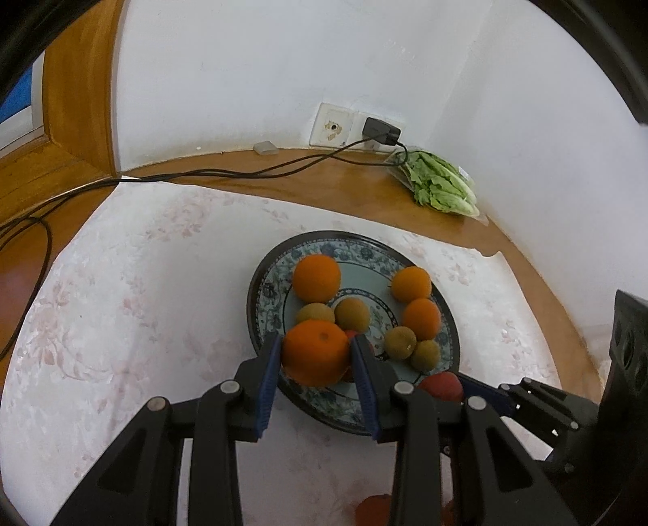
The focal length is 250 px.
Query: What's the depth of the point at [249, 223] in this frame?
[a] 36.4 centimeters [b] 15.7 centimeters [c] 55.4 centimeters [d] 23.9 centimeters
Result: d
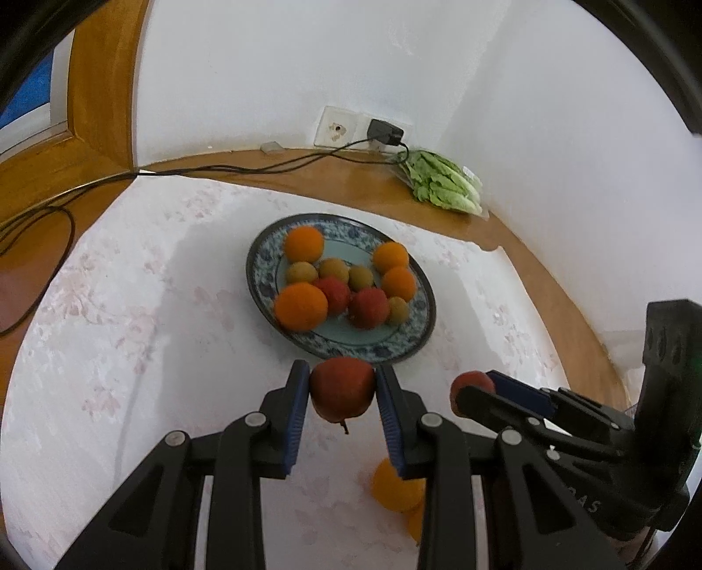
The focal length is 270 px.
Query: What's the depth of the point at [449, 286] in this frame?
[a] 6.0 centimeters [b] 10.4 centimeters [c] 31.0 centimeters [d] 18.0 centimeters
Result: c
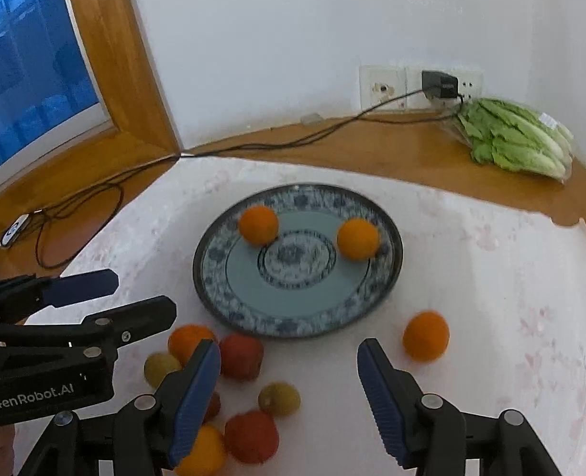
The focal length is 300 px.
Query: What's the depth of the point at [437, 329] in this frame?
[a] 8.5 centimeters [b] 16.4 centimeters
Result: b
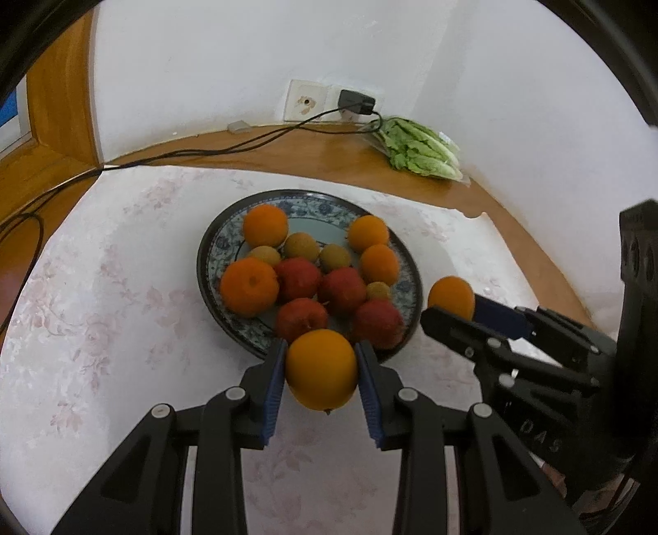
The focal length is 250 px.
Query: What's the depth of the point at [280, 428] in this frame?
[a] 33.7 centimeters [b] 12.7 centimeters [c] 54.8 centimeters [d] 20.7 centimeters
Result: b
